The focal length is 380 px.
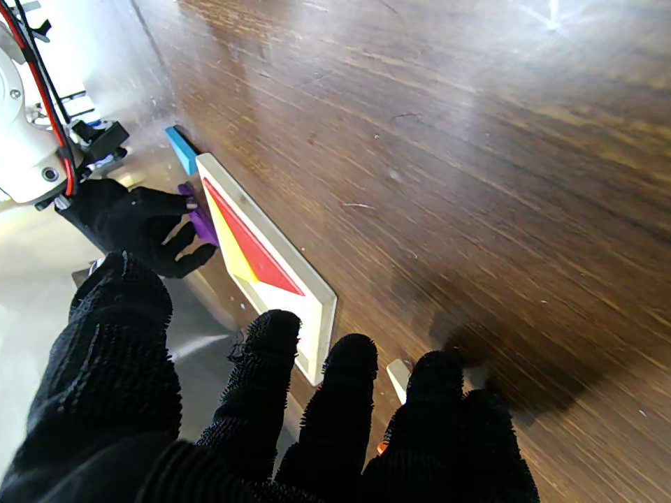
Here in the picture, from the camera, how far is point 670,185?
0.079 m

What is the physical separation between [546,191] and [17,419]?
0.745m

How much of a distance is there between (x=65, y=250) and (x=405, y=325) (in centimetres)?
87.4

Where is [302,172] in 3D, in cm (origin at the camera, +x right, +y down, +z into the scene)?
(-1.7, -4.0, 19.7)

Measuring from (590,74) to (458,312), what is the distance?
0.090 meters

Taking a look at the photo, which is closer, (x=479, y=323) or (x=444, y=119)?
(x=444, y=119)

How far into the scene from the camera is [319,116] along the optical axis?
16.2cm

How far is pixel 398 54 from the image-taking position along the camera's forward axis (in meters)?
0.116

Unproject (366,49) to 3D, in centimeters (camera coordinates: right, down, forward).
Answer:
(1.0, -6.4, 12.5)

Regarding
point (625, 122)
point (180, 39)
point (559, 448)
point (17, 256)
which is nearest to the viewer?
point (625, 122)

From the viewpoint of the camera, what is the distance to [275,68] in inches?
6.76

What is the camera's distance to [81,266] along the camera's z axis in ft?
2.508

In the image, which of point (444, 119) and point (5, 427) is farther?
point (5, 427)

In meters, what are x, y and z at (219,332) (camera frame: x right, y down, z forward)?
(-0.211, 0.147, 0.675)

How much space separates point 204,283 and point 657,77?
28.09 inches

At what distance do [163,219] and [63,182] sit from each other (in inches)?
3.95

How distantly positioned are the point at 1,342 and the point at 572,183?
84.8 centimetres

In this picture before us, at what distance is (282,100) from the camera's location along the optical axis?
18.1 centimetres

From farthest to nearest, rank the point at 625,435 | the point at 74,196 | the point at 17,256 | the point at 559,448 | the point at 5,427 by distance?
the point at 17,256 > the point at 5,427 > the point at 74,196 > the point at 559,448 > the point at 625,435

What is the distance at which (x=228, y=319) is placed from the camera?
2.228 feet

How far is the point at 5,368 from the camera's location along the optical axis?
588 mm

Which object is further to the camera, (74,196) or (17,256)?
(17,256)

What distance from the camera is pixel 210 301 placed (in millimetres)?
704
